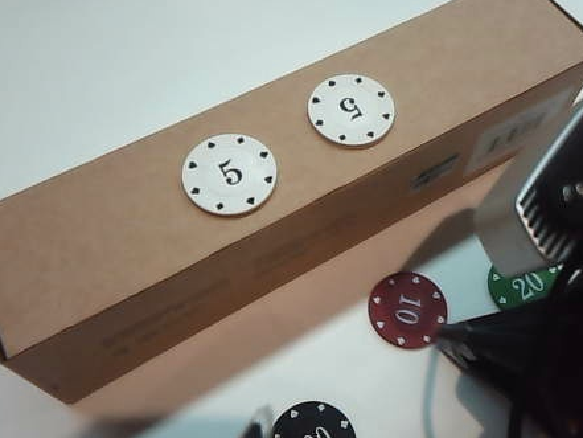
[INFO] depth of the surface at (x=126, y=315) (mm): 234
[INFO] depth of the surface at (x=42, y=163) (mm): 330
[INFO] depth of the surface at (x=222, y=340) (mm): 285
